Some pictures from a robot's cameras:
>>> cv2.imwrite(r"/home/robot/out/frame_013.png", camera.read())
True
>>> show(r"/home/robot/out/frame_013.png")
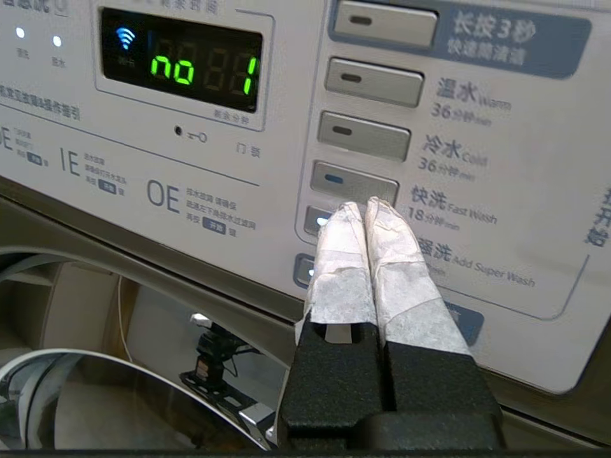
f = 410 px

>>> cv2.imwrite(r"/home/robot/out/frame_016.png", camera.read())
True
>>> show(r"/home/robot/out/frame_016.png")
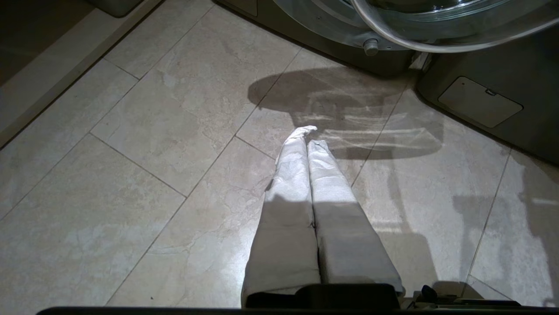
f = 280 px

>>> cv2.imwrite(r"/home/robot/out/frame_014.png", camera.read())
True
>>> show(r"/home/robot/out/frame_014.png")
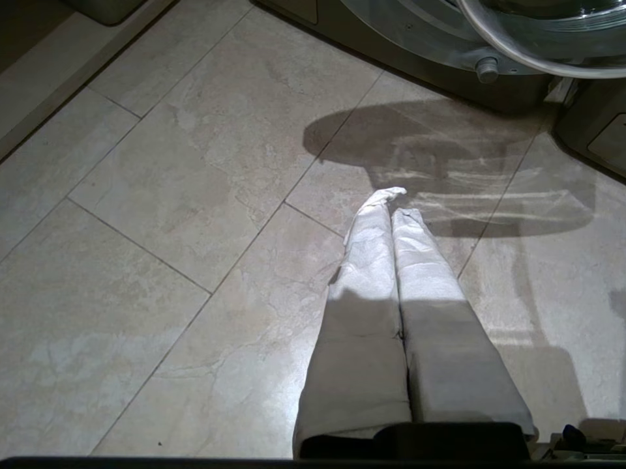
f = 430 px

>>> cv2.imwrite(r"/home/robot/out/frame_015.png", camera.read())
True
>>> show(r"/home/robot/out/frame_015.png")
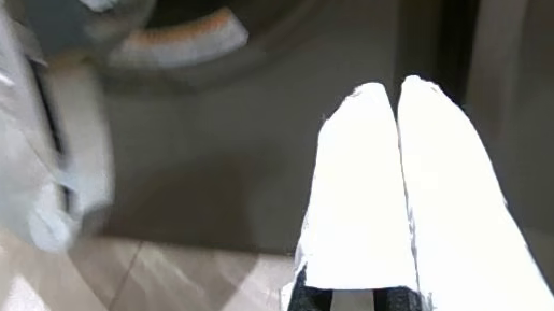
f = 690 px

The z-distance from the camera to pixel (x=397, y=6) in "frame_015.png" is 649mm.
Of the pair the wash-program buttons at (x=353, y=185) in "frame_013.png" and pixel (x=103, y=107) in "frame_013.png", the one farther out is pixel (x=103, y=107) in "frame_013.png".
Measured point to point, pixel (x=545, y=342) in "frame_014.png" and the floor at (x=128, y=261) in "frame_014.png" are 718mm apart.
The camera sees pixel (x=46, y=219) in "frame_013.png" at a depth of 222mm.
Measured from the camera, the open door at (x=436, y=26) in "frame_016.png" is 375mm away.
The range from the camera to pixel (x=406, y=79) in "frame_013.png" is 123mm.
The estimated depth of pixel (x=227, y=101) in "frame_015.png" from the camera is 764mm.
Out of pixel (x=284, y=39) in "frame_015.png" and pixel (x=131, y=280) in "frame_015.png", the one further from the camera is pixel (x=131, y=280) in "frame_015.png".
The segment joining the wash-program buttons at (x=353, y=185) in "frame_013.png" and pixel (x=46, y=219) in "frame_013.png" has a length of 171mm.
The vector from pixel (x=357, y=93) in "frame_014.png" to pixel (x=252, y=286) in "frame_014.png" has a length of 446mm.
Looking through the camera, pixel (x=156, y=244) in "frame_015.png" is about 986mm away.
